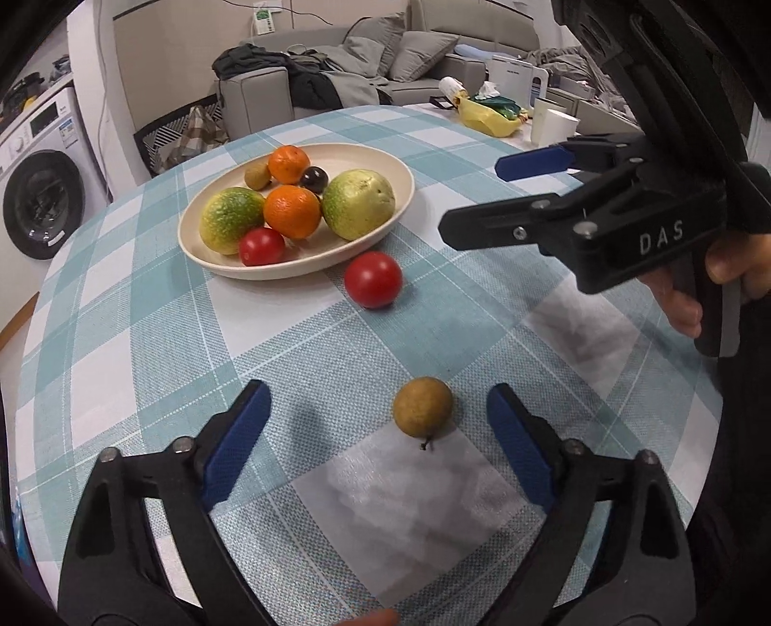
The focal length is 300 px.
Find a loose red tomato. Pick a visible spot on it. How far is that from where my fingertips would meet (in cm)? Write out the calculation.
Where the fingertips would meet: pixel (376, 378), depth ≈ 13.1 cm
Loose red tomato: pixel (372, 280), depth ≈ 15.4 cm
Forward = object depth - fingertip depth = 15.4 - 13.1 = 2.3 cm
Right of the fingertips ≈ -0.2 cm
Down from the fingertips ≈ -4.6 cm
Total distance = √(forward² + right² + down²) = √(2.3² + (-0.2)² + (-4.6)²) = 5.1 cm
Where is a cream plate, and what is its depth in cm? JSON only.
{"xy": [400, 166], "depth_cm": 23.8}
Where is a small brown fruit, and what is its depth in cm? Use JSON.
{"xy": [423, 407], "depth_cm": 11.1}
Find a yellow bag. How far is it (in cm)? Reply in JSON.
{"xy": [492, 118], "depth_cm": 58.1}
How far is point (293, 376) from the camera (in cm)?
14.5
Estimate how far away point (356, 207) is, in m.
0.169
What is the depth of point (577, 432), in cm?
11.5
